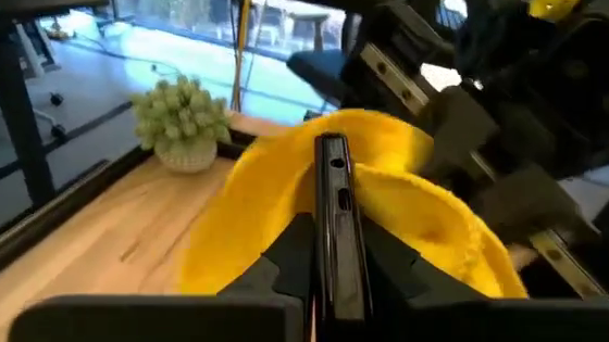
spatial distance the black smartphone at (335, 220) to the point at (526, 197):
0.109 m
